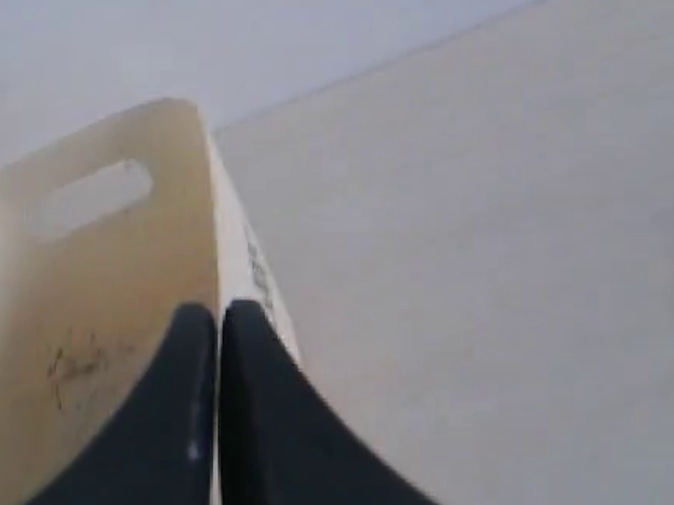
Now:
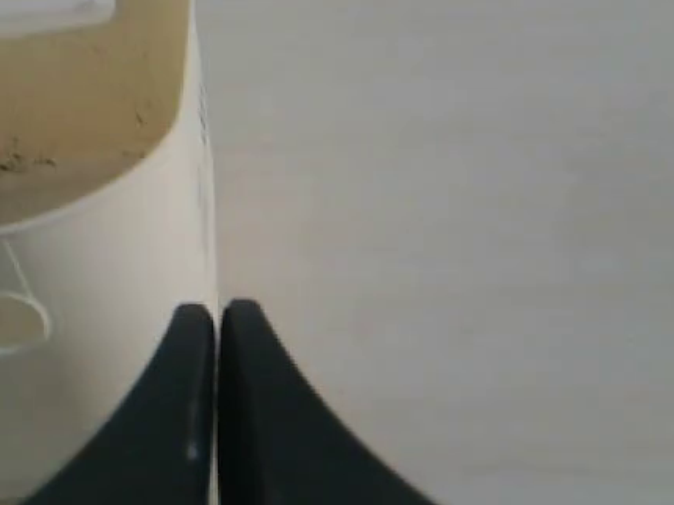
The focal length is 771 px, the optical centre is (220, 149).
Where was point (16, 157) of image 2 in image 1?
[97, 354]
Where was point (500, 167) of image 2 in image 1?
[590, 250]
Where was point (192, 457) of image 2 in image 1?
on the gripper
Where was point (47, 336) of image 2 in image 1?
out of view
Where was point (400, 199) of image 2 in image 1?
[494, 311]
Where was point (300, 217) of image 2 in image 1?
[394, 354]
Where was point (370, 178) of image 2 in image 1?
[457, 293]
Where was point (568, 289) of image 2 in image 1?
out of view
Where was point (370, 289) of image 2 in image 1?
[488, 424]
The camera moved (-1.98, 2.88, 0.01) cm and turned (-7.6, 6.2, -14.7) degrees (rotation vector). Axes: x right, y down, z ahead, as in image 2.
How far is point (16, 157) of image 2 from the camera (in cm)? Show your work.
Match in image 1: (97, 354)
Lens distortion: small
Corrected for the turn = (97, 354) rotated by (7.6, -6.2, 14.7) degrees = (-21, 204)
Parallax in y = 204 - 157 = 47 px
Pixels from centre = 204 - 149 = 55 px
Depth = (focal length × move down - pixels from centre × move ahead) / parallax = (771 × 2.88 - 55 × 0.01) / 47 = (2220.48 - 0.55) / 47 = 2219.93 / 47 = 47.2 cm
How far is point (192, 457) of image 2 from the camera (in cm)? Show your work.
Match in image 1: it moves with the camera, so can't triangulate
Estimated depth ≈ 7.6 cm
